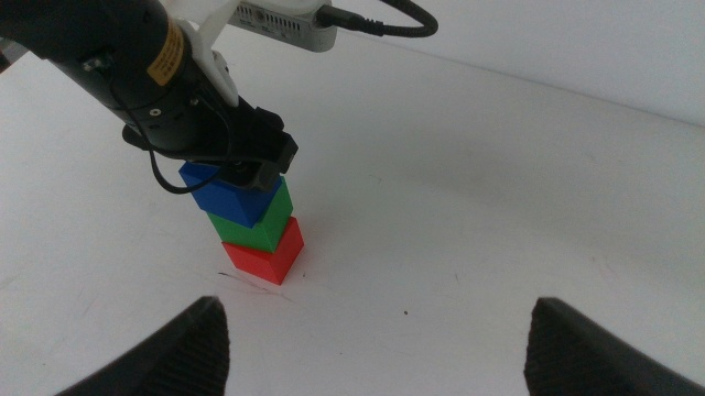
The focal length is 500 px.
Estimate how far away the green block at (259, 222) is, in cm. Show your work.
Real span ≈ 6.9 cm
Edges: (223, 241), (292, 207)
Span in pixels = sqrt((292 - 223)^2 + (241 - 207)^2) = 77 px
Depth = focal length * real span / span in pixels = 500 * 6.9 / 77 = 44.8 cm
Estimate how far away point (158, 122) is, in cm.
25.9
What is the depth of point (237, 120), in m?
0.294
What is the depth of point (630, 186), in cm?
51.5
